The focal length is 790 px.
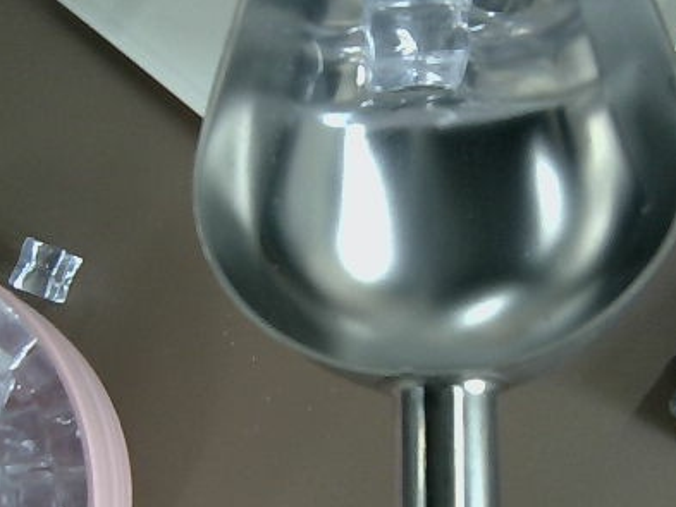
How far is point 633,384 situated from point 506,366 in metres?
0.247

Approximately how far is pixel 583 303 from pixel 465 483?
4.8 cm

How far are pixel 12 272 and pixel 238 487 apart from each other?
16.2 centimetres

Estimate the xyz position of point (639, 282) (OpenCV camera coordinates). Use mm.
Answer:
(52, 5, 136)

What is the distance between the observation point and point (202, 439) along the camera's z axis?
0.371 m

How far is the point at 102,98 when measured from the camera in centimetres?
43.4

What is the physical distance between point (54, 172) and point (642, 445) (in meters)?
0.321

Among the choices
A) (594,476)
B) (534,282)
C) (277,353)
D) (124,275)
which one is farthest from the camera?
(124,275)

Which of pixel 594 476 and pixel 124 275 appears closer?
pixel 594 476

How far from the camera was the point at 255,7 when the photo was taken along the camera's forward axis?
156mm

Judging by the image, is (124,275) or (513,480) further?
(124,275)

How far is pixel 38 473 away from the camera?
0.335 m

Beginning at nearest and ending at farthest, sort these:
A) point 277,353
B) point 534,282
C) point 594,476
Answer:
point 534,282 < point 594,476 < point 277,353

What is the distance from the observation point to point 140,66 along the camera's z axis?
43.3 centimetres

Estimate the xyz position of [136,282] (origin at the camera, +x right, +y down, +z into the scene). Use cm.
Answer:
(-10.0, 1.5, 39.9)

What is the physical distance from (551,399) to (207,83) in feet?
0.767

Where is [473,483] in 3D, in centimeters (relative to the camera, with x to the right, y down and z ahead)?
(1.7, 2.9, 9.7)

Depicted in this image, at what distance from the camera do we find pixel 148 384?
0.383m

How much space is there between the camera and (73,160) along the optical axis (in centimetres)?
42.7

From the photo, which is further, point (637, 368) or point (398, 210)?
point (637, 368)

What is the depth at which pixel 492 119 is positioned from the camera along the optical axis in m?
0.144

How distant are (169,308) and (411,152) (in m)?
0.270

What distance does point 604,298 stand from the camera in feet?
0.434
